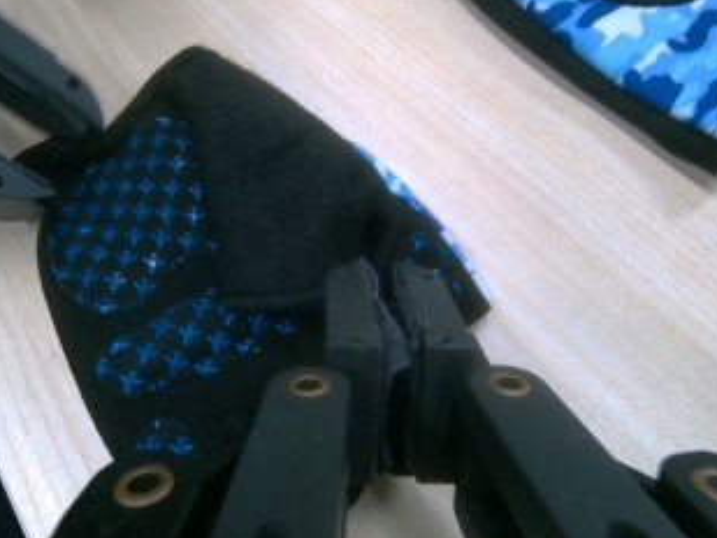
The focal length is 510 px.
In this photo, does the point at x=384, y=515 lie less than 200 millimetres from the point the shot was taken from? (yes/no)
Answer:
yes
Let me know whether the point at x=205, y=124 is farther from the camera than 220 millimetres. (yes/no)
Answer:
no
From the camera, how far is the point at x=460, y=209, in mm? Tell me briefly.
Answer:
I'd estimate 128 millimetres.
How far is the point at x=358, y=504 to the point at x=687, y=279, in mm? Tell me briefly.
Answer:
Around 89 millimetres.
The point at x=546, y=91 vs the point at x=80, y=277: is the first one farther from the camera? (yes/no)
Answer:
yes
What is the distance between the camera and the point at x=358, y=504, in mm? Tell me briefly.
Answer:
It's about 99 millimetres away.
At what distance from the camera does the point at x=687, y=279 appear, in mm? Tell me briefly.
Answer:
The depth is 119 millimetres.
